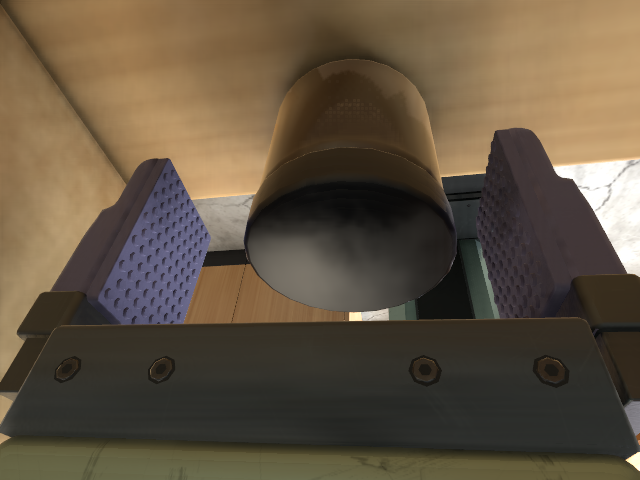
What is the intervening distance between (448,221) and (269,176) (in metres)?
0.05

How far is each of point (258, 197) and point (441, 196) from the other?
4.6cm

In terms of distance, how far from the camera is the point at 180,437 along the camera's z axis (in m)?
0.06

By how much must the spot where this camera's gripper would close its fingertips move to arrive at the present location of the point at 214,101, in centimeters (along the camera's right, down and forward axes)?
(-4.2, -3.5, 1.5)

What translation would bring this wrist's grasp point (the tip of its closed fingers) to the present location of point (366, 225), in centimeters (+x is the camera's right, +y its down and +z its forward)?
(0.8, 1.2, -3.1)

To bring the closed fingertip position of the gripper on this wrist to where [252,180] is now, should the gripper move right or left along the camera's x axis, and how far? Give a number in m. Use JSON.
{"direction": "left", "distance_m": 0.032}

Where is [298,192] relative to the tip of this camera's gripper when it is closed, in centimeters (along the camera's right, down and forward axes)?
(-0.8, 0.5, -3.8)

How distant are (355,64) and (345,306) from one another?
0.08 metres

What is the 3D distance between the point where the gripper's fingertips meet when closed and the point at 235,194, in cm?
6.5

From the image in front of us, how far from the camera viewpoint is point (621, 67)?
127 mm

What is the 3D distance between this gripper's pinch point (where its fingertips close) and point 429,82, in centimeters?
5.0

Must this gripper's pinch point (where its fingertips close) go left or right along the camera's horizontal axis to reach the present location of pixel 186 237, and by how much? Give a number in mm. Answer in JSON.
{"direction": "left", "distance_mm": 47}

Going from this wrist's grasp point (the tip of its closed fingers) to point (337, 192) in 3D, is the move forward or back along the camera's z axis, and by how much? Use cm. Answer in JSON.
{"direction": "back", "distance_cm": 3.8}

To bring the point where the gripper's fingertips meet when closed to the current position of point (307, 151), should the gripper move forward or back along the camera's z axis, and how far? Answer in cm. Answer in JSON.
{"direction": "back", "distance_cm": 2.9}

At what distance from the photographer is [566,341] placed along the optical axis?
0.199ft

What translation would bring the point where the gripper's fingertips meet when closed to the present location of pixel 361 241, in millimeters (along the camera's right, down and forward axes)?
(8, 16, -26)

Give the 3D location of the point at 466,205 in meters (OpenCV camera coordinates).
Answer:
(0.379, -0.089, 1.035)

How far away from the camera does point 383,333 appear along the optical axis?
2.59 inches

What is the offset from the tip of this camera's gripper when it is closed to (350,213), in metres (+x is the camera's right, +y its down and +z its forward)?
(0.004, 0.009, -0.034)

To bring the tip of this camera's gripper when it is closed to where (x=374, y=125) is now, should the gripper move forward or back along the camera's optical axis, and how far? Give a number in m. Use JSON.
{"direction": "back", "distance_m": 0.026}
